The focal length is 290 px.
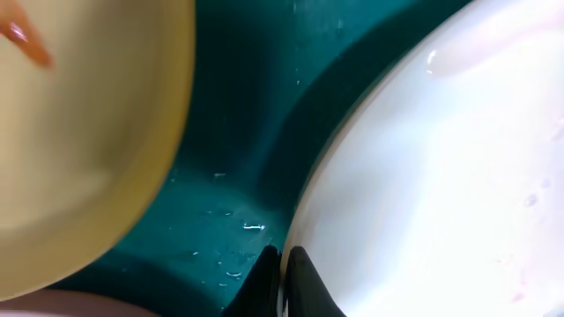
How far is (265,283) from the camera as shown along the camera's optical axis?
6.8 cm

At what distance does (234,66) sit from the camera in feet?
0.292

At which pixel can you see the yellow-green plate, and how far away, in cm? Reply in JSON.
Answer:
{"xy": [79, 132], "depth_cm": 8.6}

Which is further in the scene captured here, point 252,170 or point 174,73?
point 252,170

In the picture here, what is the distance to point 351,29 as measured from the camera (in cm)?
8.5

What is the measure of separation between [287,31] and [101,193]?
78mm

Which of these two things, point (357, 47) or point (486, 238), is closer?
point (357, 47)

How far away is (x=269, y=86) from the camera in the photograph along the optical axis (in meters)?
0.091

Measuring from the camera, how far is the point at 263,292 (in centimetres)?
6.4

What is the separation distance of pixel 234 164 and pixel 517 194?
0.343ft

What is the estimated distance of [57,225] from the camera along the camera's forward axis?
0.312 ft

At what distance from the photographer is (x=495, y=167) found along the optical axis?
0.100 m

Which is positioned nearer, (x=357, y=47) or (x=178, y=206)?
(x=357, y=47)

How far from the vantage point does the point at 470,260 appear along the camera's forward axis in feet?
0.367

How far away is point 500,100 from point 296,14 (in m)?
0.070

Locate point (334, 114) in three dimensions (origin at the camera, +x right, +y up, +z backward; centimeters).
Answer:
(1.6, 1.4, -9.2)

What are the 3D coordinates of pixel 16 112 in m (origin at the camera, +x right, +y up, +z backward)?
(-0.078, 0.014, -0.082)

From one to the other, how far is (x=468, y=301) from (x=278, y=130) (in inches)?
4.19
